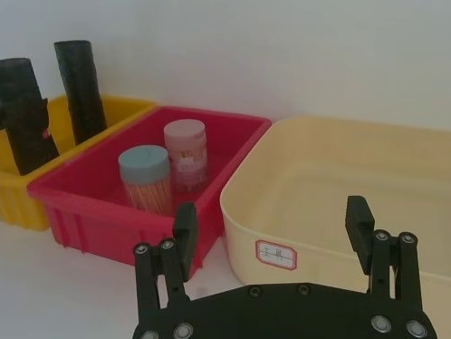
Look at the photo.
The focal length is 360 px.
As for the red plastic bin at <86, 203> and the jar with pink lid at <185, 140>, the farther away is the jar with pink lid.
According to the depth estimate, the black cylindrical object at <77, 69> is 18.4 in from the camera.
